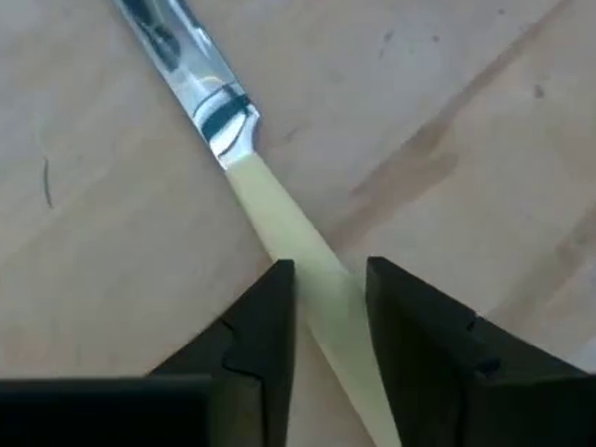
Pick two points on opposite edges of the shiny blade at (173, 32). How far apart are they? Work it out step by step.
Actual size ≈ 1.5 cm
Endpoints: (147, 50), (196, 18)
Size in pixels = √((196 - 147)² + (50 - 18)²) = 59 px
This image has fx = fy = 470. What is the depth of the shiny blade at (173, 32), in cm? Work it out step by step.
Distance from the camera = focal length · actual size / size in pixels = 470 · 1.5 / 59 = 11.9 cm
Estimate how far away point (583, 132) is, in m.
0.11
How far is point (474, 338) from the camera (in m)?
0.07
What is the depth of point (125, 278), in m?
0.11
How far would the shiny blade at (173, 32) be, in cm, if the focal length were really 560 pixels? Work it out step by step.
Distance from the camera = focal length · actual size / size in pixels = 560 · 1.5 / 59 = 14.2 cm
